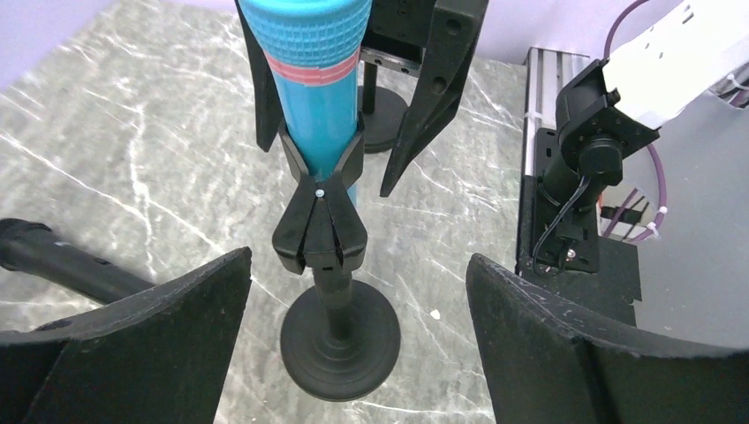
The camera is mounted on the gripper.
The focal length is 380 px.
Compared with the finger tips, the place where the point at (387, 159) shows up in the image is higher.
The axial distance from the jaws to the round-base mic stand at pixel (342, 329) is 4.5 centimetres.
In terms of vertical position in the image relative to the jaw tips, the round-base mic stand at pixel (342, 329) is further down.
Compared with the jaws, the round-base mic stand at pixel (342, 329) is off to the left.
